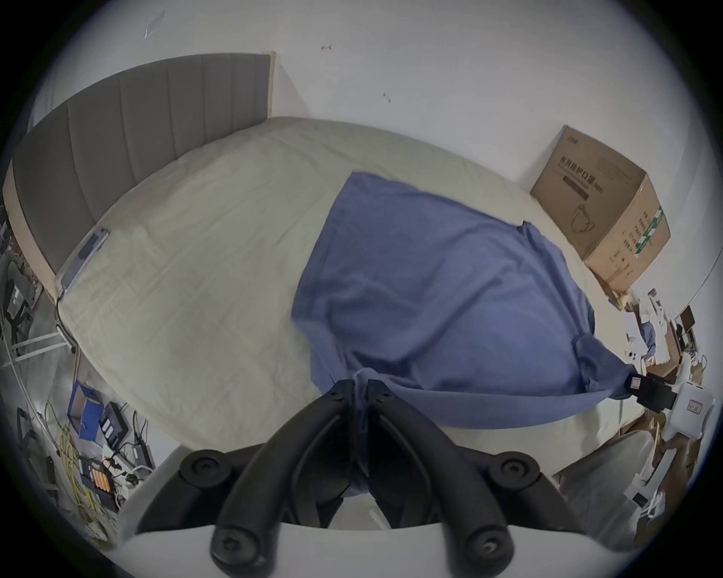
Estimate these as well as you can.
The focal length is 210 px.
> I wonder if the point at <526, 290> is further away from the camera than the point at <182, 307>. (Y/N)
Y
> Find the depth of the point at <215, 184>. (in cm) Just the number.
32.7
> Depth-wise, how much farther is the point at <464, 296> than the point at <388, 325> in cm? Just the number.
4.8
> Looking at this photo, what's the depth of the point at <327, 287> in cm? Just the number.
22.8
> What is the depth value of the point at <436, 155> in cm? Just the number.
70.1
